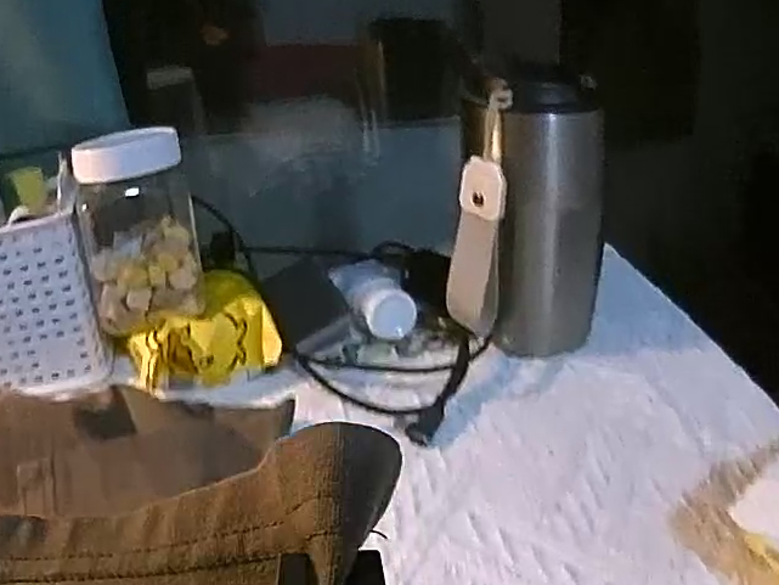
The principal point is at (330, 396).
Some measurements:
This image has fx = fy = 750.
<question>Where would the jar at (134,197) be in the camera's coordinate system (x right, y down, z forward)? Give x, y, z in centimetres.</question>
<answer>-10.9, -9.9, 41.2</answer>
